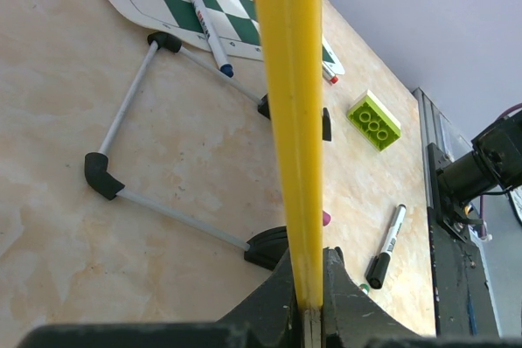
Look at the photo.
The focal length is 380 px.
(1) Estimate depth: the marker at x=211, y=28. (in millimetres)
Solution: 329 millimetres
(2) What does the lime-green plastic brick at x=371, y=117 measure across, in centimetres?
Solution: 4.1 centimetres
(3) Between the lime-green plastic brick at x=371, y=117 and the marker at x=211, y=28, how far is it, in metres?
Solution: 0.215 metres
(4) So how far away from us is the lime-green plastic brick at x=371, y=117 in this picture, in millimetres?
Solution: 464 millimetres
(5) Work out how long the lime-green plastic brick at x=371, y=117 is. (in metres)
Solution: 0.069 metres
